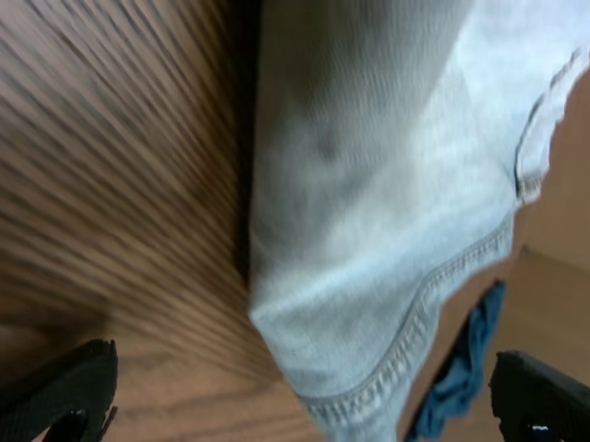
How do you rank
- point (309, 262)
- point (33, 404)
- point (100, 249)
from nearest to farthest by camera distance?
point (33, 404) < point (100, 249) < point (309, 262)

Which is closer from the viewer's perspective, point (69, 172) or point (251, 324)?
point (69, 172)

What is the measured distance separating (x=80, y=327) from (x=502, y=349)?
1060mm

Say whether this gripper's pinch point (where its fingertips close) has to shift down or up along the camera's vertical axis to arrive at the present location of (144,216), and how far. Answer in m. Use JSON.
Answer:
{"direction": "up", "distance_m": 0.035}

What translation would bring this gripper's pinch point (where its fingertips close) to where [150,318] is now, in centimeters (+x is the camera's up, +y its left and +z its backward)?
(0.6, 4.3, -1.8)

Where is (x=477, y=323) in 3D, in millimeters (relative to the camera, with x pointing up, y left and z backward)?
(-192, -342, -733)

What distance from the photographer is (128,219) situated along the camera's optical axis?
0.310 ft

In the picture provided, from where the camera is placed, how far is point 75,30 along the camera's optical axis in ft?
0.231

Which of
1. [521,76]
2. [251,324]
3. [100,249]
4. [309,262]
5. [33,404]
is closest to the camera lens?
[33,404]

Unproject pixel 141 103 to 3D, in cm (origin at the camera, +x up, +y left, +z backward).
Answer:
(2.5, 3.2, -8.5)

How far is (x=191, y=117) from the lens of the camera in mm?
95

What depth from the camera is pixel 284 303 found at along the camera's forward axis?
120 mm

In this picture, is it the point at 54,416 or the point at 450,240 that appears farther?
the point at 450,240

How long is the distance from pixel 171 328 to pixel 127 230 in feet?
0.132

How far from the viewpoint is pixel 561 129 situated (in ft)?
2.090

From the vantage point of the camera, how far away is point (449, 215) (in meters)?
0.159

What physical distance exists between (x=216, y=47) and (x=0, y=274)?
0.215ft

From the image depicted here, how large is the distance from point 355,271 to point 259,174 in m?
0.048

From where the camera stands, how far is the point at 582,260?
0.921 meters

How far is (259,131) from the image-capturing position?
101 mm

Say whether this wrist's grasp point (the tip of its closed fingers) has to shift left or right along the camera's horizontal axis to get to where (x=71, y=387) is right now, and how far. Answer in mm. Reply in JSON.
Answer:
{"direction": "left", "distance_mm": 46}

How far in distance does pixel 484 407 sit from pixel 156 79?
1.014 metres

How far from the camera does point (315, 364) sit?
138 millimetres

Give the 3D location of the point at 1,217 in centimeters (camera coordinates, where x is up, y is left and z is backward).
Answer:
(0.1, 5.4, -7.5)

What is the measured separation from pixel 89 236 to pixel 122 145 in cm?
2.1

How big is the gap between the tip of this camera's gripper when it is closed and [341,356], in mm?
53

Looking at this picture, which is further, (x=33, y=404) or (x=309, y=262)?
(x=309, y=262)
